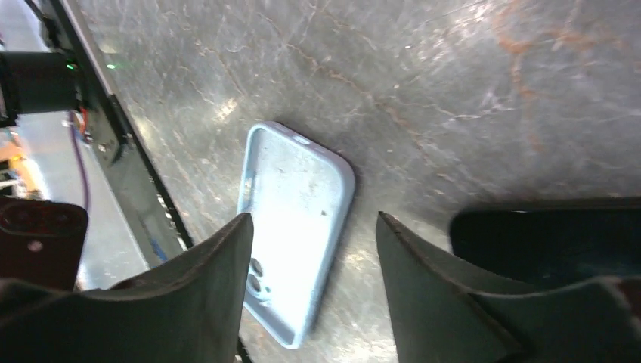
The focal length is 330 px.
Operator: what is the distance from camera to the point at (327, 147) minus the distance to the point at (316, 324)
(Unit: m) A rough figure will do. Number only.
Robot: -0.05
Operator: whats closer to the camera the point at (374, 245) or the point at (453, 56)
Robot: point at (453, 56)
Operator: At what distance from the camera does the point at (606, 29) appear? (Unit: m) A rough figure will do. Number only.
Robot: 0.10
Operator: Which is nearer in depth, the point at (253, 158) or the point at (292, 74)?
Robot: point at (292, 74)
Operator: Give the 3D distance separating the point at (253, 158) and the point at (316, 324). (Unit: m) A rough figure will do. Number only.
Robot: 0.12
